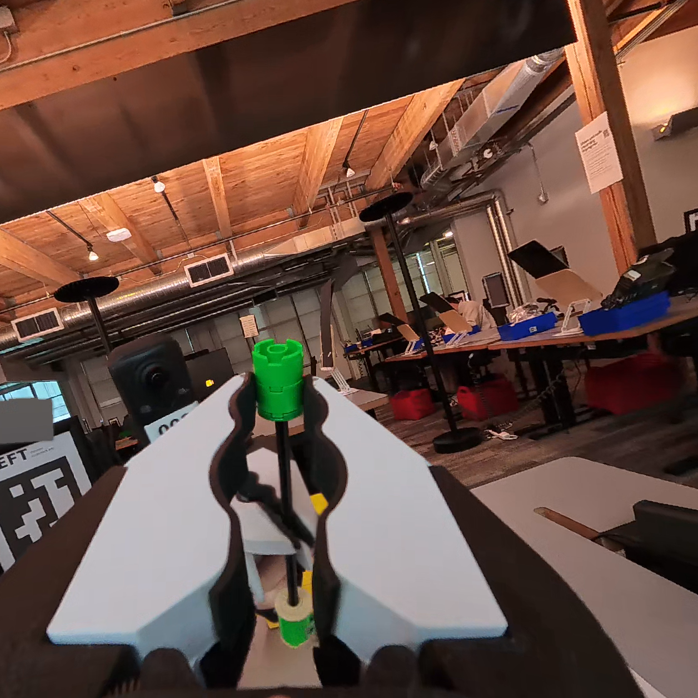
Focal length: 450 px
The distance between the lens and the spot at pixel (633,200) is 3.4 m.
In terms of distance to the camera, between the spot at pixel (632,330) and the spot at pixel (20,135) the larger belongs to the spot at pixel (20,135).
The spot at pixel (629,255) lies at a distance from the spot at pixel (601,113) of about 0.9 m.
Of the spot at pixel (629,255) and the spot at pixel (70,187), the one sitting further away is the spot at pixel (629,255).
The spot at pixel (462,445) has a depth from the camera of 3.4 m.
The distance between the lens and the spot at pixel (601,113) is 3.4 m.
